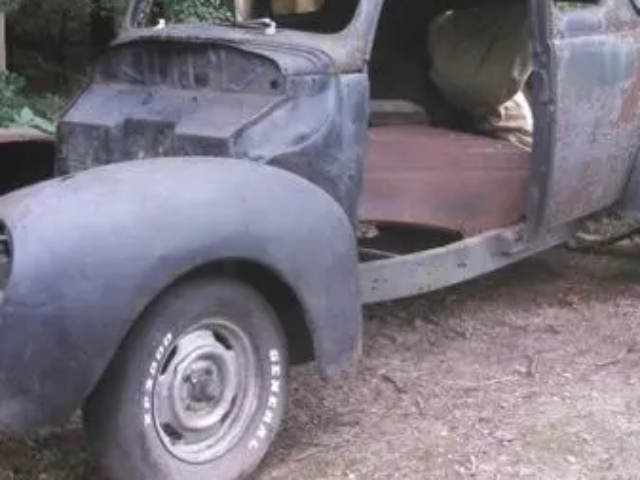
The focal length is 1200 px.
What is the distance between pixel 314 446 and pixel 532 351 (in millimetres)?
1446

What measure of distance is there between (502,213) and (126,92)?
5.84 ft

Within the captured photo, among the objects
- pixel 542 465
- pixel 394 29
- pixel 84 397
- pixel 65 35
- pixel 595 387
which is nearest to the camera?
pixel 84 397

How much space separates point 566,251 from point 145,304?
402 cm

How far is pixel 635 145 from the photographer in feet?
19.1

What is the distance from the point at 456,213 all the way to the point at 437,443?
4.29 ft

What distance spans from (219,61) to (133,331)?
144cm

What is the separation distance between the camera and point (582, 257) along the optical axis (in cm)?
698

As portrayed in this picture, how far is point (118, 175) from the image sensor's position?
148 inches

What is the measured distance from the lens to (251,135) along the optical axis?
4.42 metres

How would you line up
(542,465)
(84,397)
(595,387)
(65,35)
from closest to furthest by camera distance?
(84,397) < (542,465) < (595,387) < (65,35)

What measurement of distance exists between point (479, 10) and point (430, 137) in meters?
1.09

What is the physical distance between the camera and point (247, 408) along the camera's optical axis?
4066 mm

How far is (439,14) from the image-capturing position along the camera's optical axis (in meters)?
6.42

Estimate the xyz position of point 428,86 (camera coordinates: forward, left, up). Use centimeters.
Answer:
(634, -57, 82)

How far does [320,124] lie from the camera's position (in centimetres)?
451

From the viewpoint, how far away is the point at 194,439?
3.94 meters

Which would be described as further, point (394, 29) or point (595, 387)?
point (394, 29)

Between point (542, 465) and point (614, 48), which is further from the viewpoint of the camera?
point (614, 48)

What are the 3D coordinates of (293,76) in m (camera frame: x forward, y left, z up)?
(4.50, 0.10, 0.62)

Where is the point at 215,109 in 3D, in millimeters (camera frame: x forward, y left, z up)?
(4594, 402, 504)

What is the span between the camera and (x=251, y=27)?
4952 mm

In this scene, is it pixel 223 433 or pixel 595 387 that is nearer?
pixel 223 433
